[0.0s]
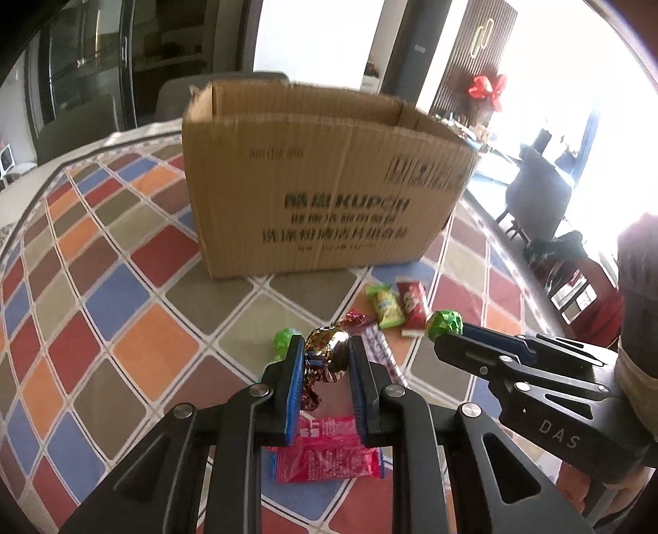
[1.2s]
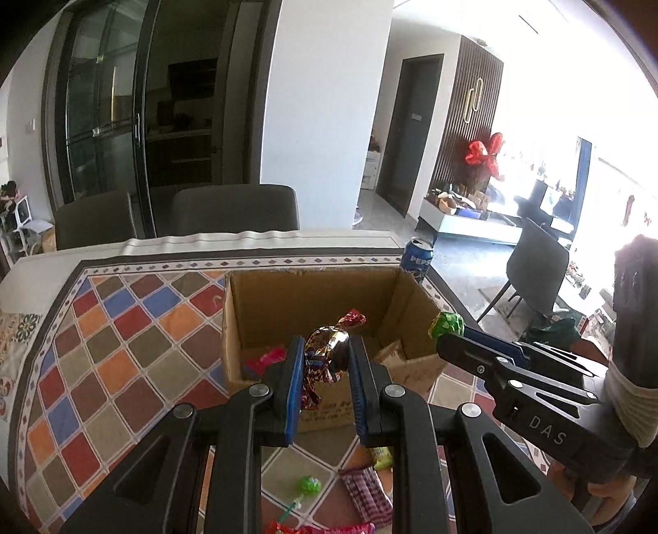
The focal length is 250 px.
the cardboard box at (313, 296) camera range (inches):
12.8
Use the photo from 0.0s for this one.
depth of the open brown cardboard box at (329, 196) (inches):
6.9
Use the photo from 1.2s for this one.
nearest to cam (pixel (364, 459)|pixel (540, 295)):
pixel (364, 459)
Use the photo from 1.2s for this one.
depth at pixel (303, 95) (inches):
41.1
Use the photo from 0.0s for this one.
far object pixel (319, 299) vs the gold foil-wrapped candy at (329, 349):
pixel (319, 299)
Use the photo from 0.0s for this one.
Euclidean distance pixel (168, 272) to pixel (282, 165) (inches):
6.5
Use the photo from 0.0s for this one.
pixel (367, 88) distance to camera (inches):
106.8
